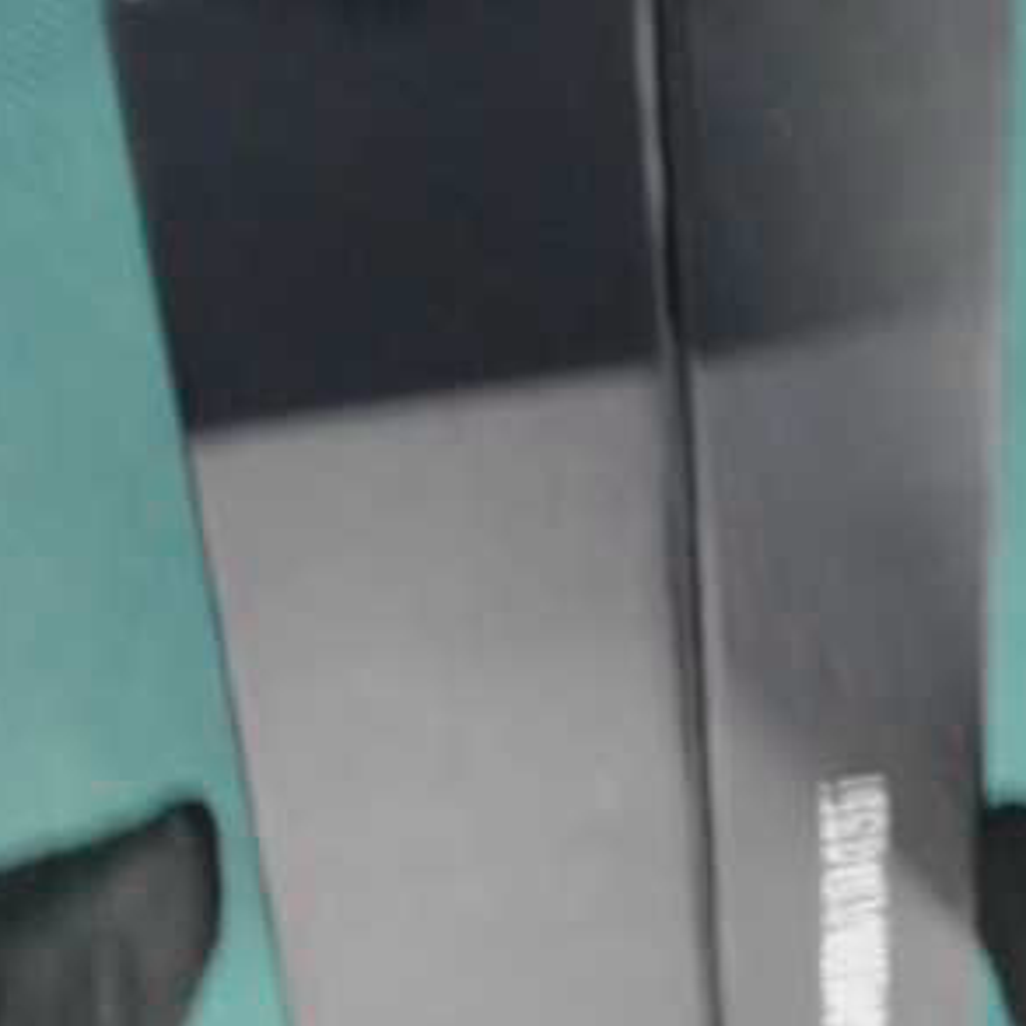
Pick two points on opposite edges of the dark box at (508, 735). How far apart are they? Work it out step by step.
Real size ≈ 5.2 cm
Edges: (239, 735), (985, 735)
Size in pixels = 985 - 239 = 746 px
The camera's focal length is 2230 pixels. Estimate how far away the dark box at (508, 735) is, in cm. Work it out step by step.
Depth = focal length * real size / size in pixels = 2230 * 5.2 / 746 = 15.5 cm
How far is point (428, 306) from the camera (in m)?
0.133
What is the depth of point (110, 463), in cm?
22.3
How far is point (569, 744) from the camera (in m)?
0.152
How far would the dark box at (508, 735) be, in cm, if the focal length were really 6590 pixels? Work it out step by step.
Depth = focal length * real size / size in pixels = 6590 * 5.2 / 746 = 45.9 cm
